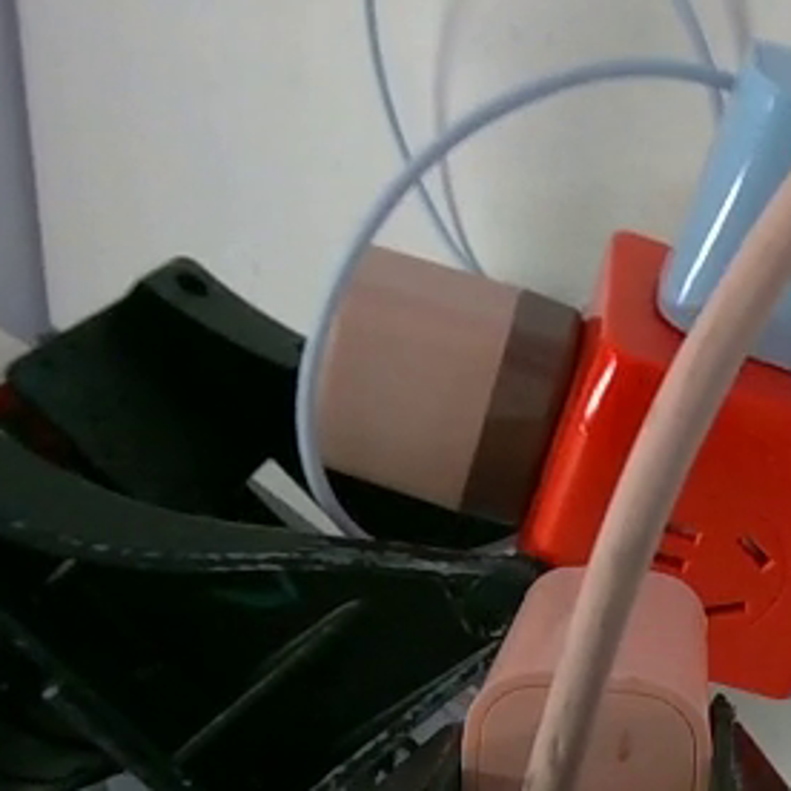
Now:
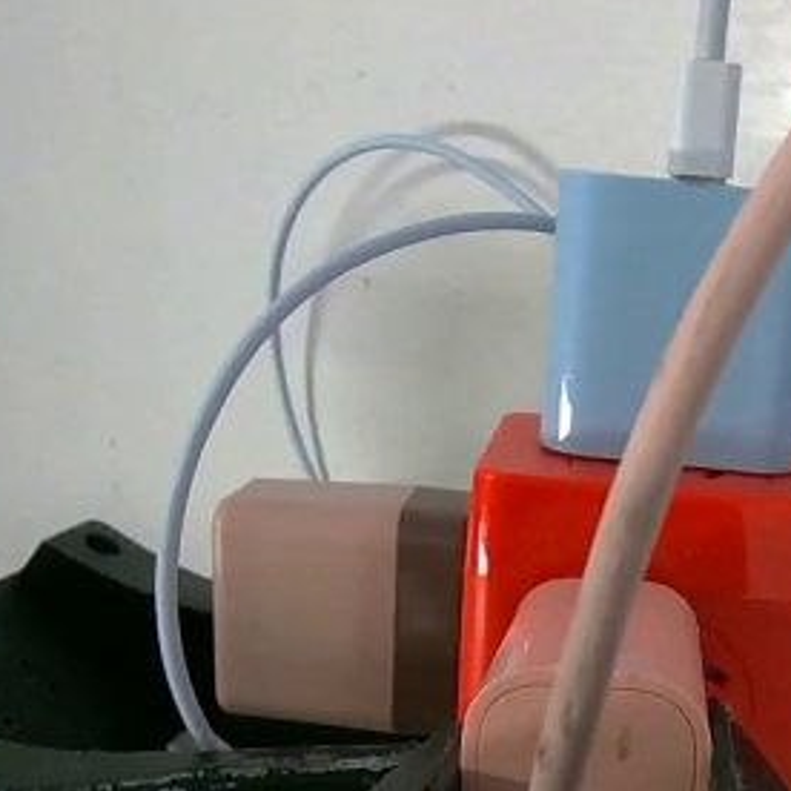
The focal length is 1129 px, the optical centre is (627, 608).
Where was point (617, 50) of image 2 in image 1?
out of view
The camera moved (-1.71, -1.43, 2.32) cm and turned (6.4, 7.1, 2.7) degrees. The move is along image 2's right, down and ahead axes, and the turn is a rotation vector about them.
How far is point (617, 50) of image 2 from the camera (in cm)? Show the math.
Same point in image 1: out of view, so can't triangulate
Depth by eye ≈ 22.8 cm
